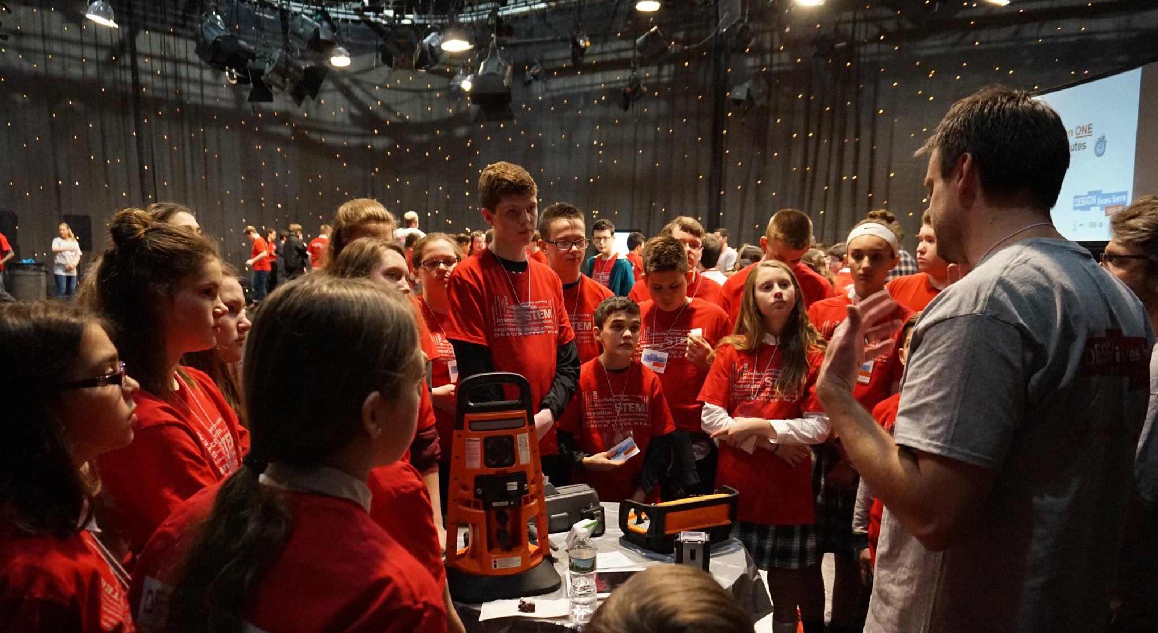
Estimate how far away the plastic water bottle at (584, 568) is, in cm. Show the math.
Edge pixels: (578, 524), (581, 625)
Real size: about 24.8 cm
Apparent size = sqrt((581 - 578)^2 + (625 - 524)^2) = 101 px
Focal length: about 670 px
Distance from the camera = focal length * real size / apparent size = 670 * 24.8 / 101 = 164.5 cm
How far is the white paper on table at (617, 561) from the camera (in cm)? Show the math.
Edge pixels: (596, 565), (634, 562)
Real size: about 10.4 cm
Apparent size = sqrt((634 - 596)^2 + (565 - 562)^2) = 38 px
Distance from the camera = focal length * real size / apparent size = 670 * 10.4 / 38 = 183.4 cm
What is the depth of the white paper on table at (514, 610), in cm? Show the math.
Edge pixels: (479, 610), (569, 607)
Real size: about 21.2 cm
Apparent size = sqrt((569 - 479)^2 + (610 - 607)^2) = 90 px
Distance from the camera = focal length * real size / apparent size = 670 * 21.2 / 90 = 157.8 cm
